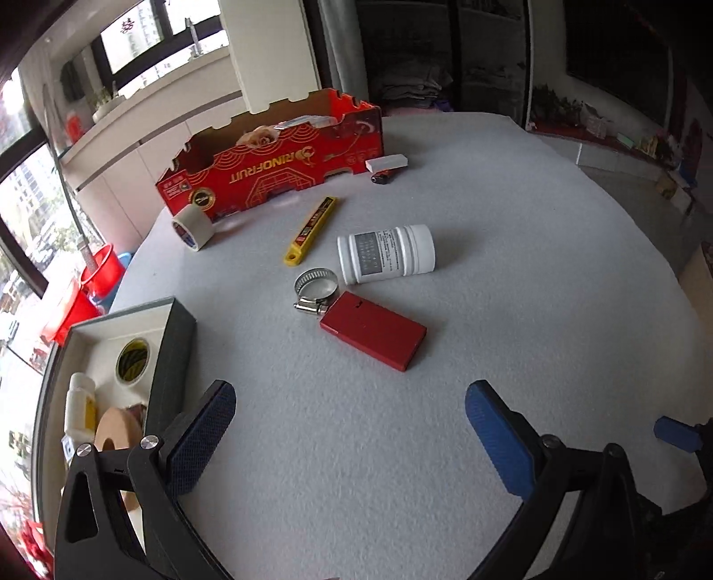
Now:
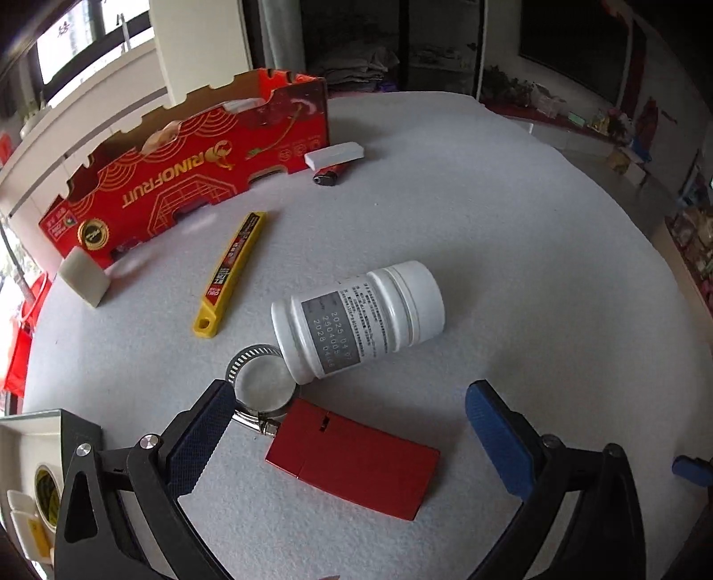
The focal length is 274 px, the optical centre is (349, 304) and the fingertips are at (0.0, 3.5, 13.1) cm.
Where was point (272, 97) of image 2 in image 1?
[343, 118]
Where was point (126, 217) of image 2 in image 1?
[231, 190]
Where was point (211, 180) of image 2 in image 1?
[297, 173]
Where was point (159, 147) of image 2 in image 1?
[262, 145]
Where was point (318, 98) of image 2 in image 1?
[376, 121]
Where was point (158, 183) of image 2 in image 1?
[259, 169]
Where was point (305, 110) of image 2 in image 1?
[366, 130]
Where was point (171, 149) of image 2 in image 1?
[271, 148]
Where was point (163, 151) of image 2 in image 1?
[266, 148]
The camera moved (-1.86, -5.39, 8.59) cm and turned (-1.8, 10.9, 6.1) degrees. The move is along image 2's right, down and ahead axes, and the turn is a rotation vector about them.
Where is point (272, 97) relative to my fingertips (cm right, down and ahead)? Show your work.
In image 1: (343, 118)
Lens distortion: too large to triangulate
Depth by eye ≈ 16.6 cm
Right of the camera ≈ -6.2 cm
Down from the camera ≈ -16.6 cm
Offset = (right, down, depth) − fingertips = (-6.2, -16.6, 16.6) − (0.0, 3.5, 13.1) = (-6.2, -20.1, 3.5) cm
If I closed now, would that point be between the fingertips? no
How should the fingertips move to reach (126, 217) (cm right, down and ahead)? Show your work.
In image 1: (231, 190)
Lens distortion: too large to triangulate
Depth by eye ≈ 17.1 cm
Right of the camera ≈ -19.6 cm
Down from the camera ≈ -7.7 cm
Offset = (right, down, depth) − fingertips = (-19.6, -7.7, 17.1) − (0.0, 3.5, 13.1) = (-19.6, -11.2, 4.0) cm
If I closed now, would that point be between the fingertips? no
